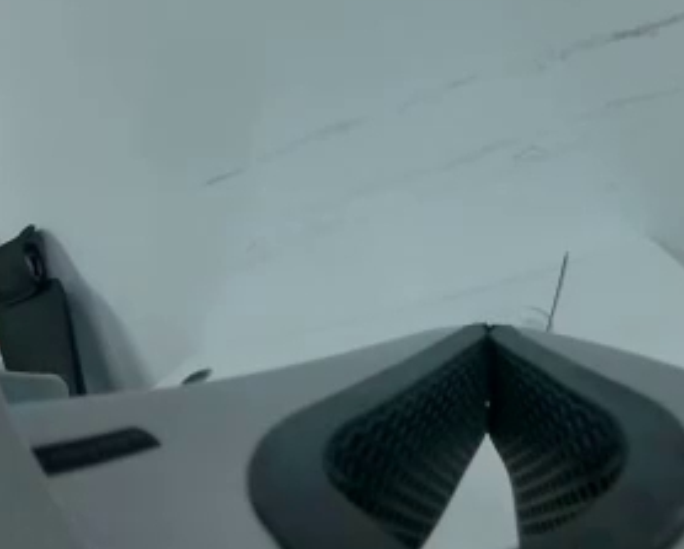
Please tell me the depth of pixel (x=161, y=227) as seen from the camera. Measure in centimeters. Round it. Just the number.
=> 80
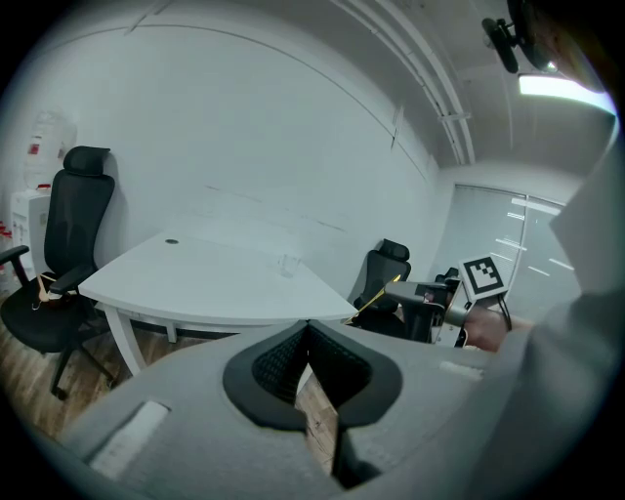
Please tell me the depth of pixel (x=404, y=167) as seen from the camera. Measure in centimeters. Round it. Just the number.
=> 138
